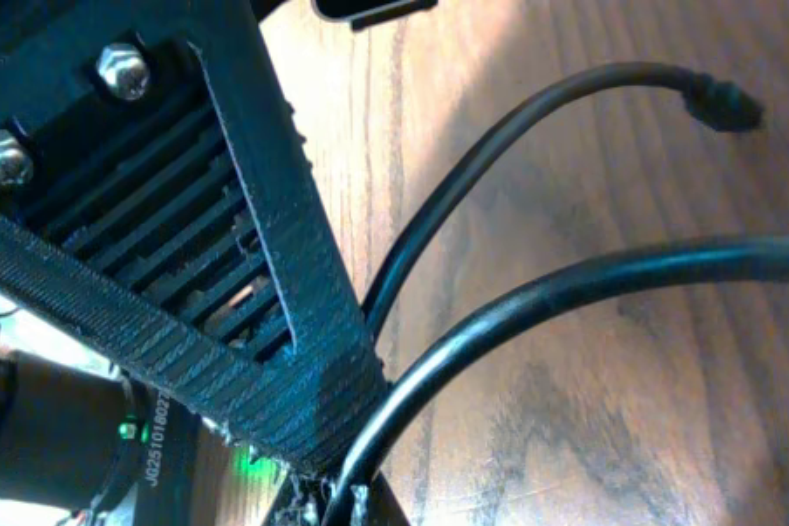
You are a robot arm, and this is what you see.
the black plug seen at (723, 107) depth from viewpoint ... 0.146 metres
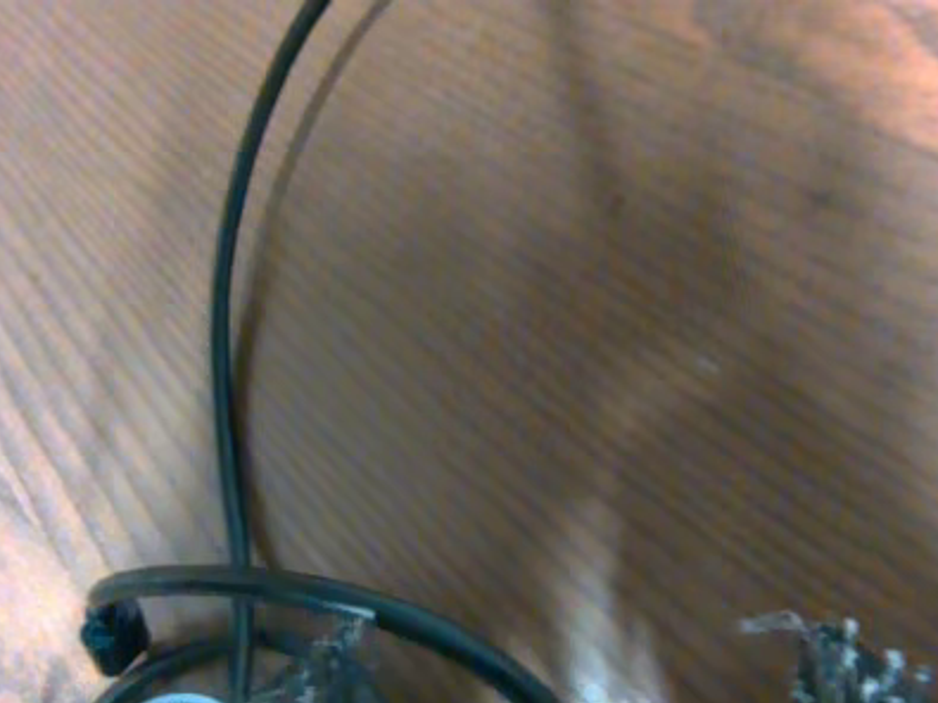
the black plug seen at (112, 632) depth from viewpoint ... 0.169 metres
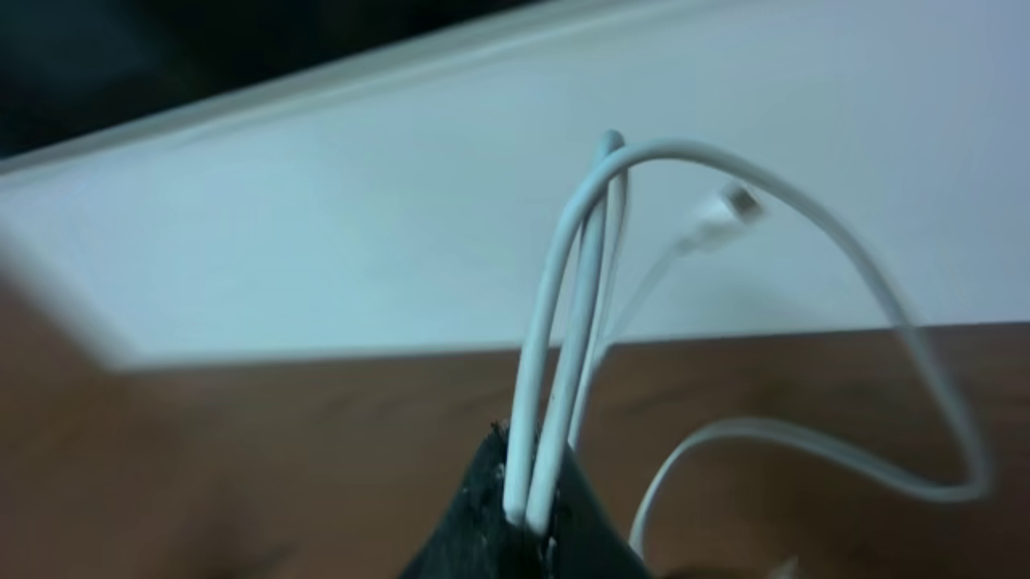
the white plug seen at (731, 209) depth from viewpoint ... 0.499 metres
